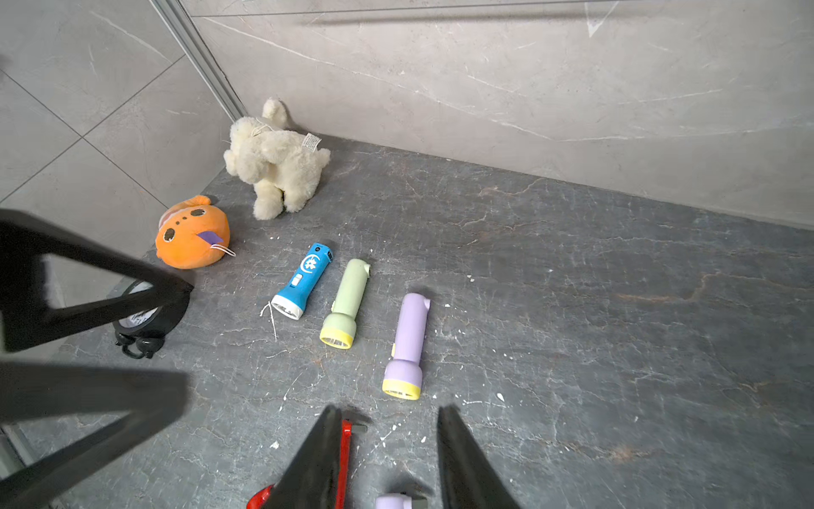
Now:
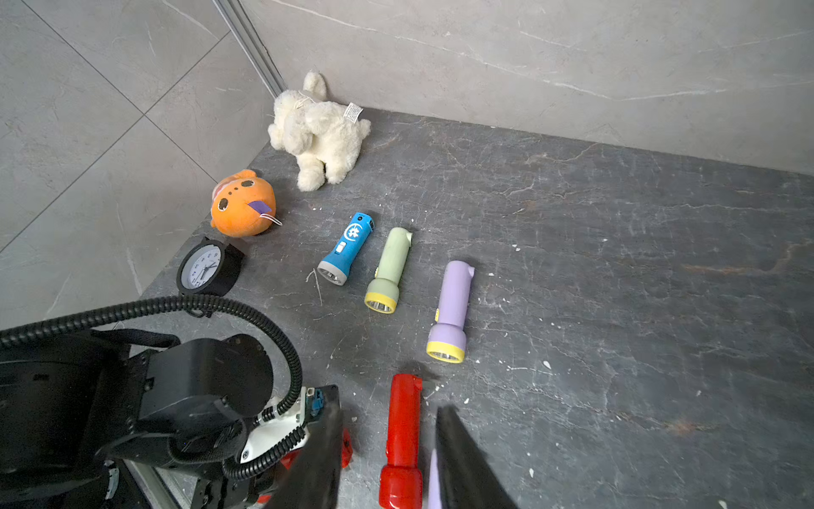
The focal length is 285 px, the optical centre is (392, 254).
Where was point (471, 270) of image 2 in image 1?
[427, 302]
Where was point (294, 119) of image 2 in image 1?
[249, 147]
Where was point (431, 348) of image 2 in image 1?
[386, 386]
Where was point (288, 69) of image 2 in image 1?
[248, 95]
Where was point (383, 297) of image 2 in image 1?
[339, 332]
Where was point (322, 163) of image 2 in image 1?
[280, 191]
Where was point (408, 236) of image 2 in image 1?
[366, 267]
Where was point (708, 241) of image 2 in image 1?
[638, 271]
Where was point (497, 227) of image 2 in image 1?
[452, 257]
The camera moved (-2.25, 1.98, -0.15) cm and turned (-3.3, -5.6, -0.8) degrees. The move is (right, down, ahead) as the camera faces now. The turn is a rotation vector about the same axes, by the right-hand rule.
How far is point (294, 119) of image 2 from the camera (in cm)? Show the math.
Same point in image 1: (249, 147)
Lens distortion: small, but non-square pixels can throw off triangulation
Estimated depth: about 50.0 cm
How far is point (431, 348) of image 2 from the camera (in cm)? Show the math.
Same point in image 1: (386, 386)
Lens distortion: small, but non-square pixels can throw off triangulation
Estimated depth: about 34.1 cm
